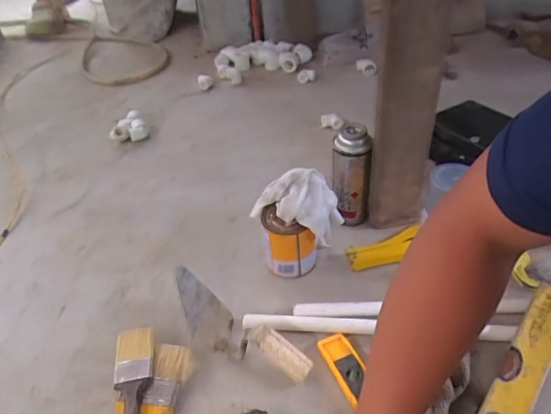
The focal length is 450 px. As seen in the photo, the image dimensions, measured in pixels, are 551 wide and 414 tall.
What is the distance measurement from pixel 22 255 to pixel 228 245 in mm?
388

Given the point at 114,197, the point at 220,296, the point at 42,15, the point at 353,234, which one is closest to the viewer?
the point at 220,296

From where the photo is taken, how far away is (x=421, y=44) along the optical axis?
580mm

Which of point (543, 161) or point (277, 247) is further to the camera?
point (277, 247)

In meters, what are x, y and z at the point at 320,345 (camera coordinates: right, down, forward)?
(0.063, 0.192, 0.624)

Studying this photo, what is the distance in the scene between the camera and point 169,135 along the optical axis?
1144 millimetres

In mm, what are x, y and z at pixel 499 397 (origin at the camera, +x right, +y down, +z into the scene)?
(263, 223, 518)

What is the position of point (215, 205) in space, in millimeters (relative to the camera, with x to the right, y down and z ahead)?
(-117, -2, 893)

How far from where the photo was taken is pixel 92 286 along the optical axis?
2.514 feet

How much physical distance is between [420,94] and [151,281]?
0.513 m

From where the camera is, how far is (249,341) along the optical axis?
0.622 metres

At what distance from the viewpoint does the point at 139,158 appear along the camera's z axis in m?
1.064

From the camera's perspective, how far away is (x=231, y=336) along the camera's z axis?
0.677m

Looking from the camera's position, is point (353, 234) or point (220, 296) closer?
point (220, 296)

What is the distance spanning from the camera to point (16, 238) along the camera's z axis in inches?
35.69

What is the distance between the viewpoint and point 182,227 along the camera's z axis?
85.5 centimetres

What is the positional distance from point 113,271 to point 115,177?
0.946ft

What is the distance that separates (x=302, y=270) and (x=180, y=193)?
0.341 m

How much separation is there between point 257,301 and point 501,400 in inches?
14.25

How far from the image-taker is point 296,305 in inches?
26.02

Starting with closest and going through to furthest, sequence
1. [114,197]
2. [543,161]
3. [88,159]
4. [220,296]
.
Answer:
[543,161], [220,296], [114,197], [88,159]

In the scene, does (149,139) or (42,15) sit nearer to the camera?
(149,139)

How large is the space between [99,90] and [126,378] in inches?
46.28
